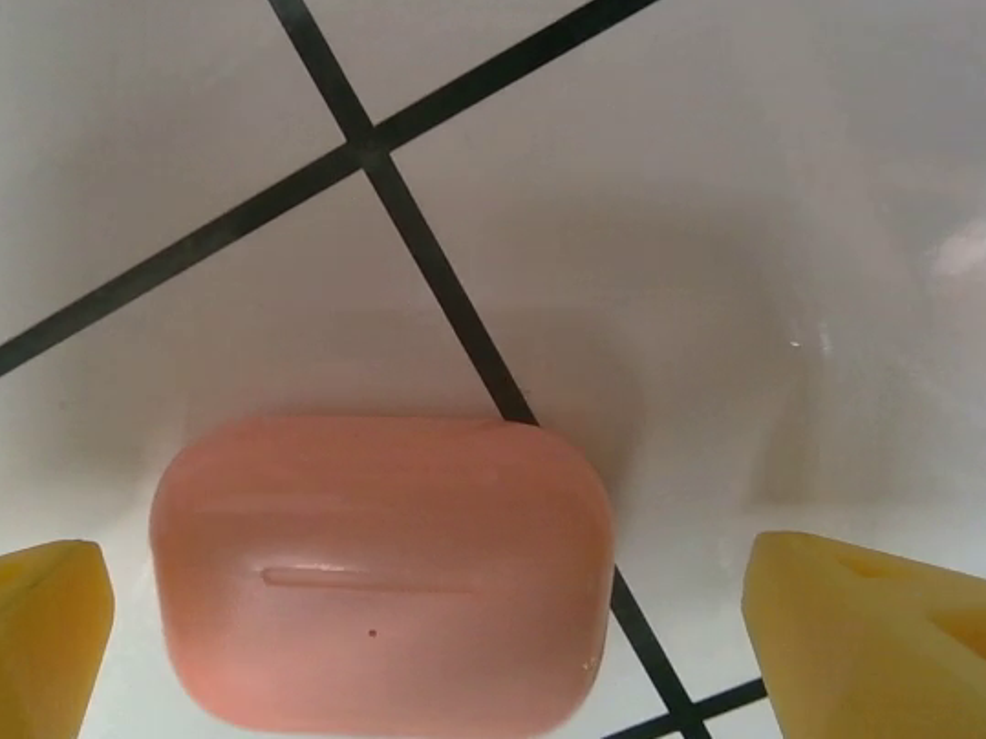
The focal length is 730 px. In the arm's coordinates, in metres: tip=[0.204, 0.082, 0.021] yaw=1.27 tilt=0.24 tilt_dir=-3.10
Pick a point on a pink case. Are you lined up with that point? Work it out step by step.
Pink case: at (383, 564)
Spot straight below the gripper: (425, 574)
Offset right in the image ≈ -0.004 m
Offset up in the image ≈ 0.004 m
Image right, in the arm's axes = (cos(yaw), sin(yaw)) = (cos(1.27), sin(1.27)) = (0.296, 0.955)
Image up, in the arm's axes = (-sin(yaw), cos(yaw)) = (-0.955, 0.296)
Move = offset right × image right + offset up × image up = -0.004 × (0.296, 0.955) + 0.004 × (-0.955, 0.296) = (-0.005, -0.003) m
Goal = tip + move = (0.204, 0.082) + (-0.005, -0.003) = (0.199, 0.079) m
Distance to move = √((-0.005)² + (-0.003)²) = 0.006 m
Lined up (within 0.02 m)? 0.006 < 0.02, so yes
